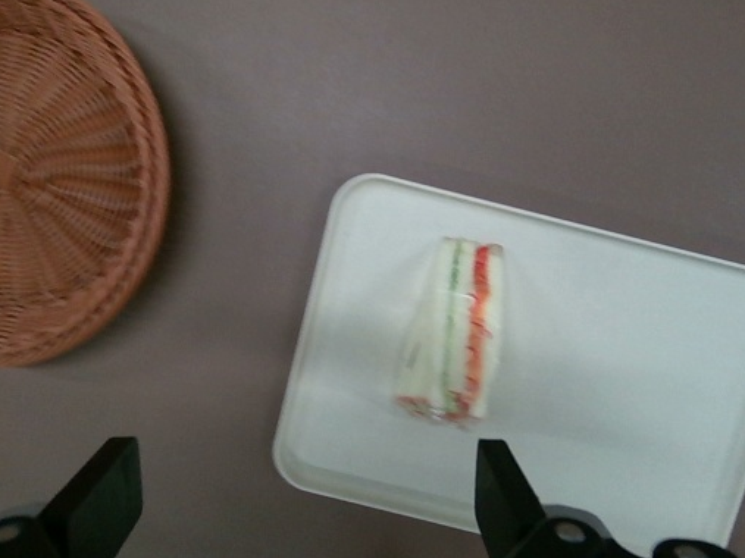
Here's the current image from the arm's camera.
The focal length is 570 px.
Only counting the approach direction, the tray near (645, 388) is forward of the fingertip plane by 0.28 m.
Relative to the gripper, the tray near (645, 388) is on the right.
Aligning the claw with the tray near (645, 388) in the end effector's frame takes 0.25 m right and 0.10 m down.
